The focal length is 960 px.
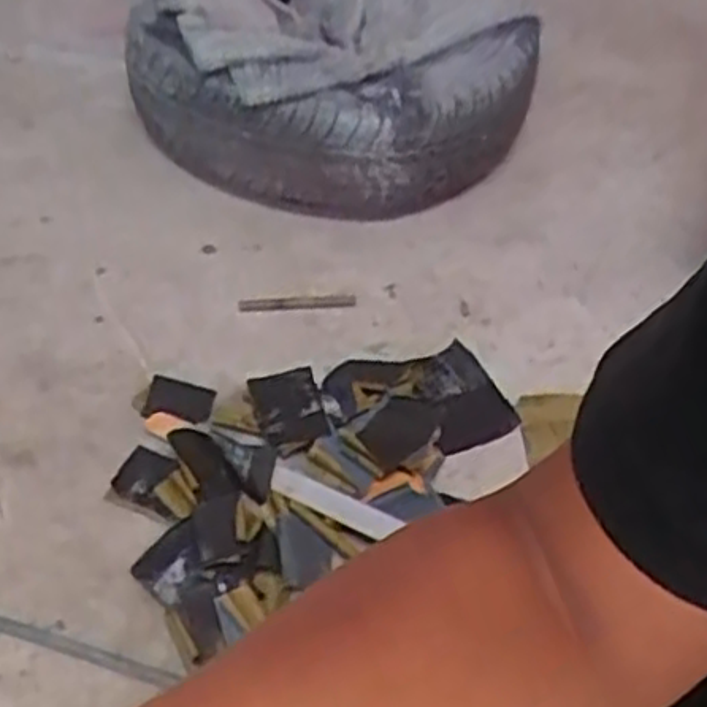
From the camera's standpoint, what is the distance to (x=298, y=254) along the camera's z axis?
50.38 inches

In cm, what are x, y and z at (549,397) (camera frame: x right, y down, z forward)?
(21.9, 5.0, 108.3)

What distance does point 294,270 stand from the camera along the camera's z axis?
1.261 m

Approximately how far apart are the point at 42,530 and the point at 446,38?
2.699 ft

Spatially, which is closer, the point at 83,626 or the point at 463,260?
the point at 83,626

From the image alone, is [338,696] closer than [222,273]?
Yes

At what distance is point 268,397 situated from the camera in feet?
3.511

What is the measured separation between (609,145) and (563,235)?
0.934 feet

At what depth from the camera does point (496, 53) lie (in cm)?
130.3

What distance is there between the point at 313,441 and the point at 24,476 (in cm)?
30.7

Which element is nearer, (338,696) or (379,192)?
(338,696)

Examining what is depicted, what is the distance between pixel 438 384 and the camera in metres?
1.068

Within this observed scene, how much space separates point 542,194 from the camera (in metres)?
1.409

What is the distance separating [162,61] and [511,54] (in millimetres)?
475

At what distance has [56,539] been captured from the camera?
93.6cm

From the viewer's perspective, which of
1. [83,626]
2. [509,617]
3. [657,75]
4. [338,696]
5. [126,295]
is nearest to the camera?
[338,696]

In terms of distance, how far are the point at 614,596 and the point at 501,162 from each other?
46.88 inches

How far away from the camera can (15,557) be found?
91.5 centimetres

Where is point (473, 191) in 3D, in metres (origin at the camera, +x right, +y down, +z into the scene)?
(0.167, -0.226, 1.374)

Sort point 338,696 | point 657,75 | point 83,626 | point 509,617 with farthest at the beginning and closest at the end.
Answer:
point 657,75 → point 83,626 → point 509,617 → point 338,696

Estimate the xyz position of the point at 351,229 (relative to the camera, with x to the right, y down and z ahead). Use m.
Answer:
(-0.004, -0.166, 1.309)

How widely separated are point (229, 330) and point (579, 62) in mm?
776

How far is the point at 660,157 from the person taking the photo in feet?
4.631
